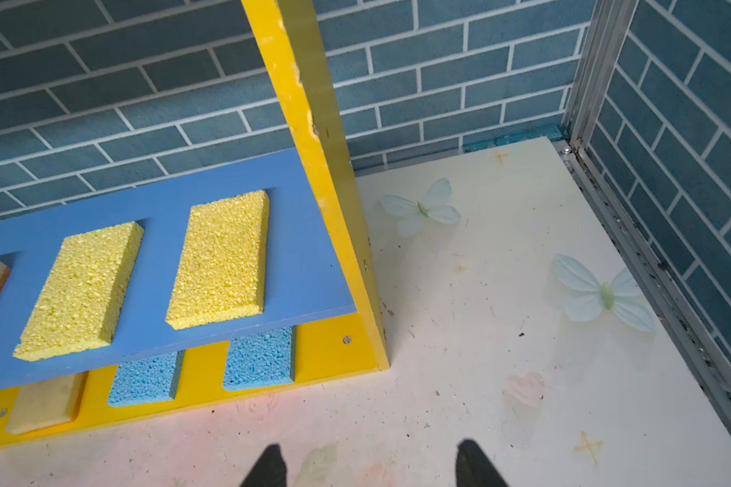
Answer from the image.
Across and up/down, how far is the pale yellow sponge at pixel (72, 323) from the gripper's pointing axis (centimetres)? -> It's 24.8 cm left and 10.8 cm down in the gripper's frame.
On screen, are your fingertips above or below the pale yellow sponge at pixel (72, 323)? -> In the picture, the fingertips are below the pale yellow sponge at pixel (72, 323).
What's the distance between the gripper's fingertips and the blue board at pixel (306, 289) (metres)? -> I'd put it at 0.224 m.
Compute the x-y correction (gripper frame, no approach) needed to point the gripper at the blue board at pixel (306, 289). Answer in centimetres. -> In the gripper's own frame, pointing the fingers straight at the blue board at pixel (306, 289) calls for a shift of 4.6 cm left and 8.2 cm down.
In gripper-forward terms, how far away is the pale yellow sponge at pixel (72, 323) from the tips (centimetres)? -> The pale yellow sponge at pixel (72, 323): 19.6 cm.
